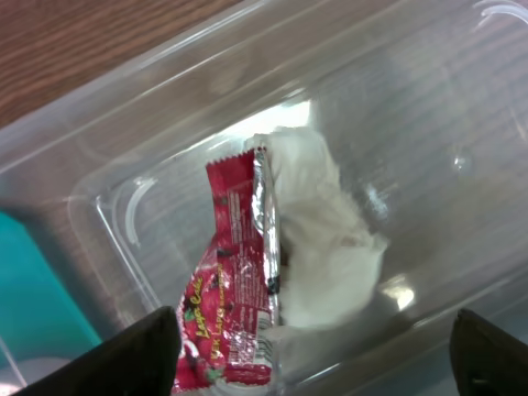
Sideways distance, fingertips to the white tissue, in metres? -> right: 0.008 metres
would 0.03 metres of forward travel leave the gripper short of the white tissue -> yep
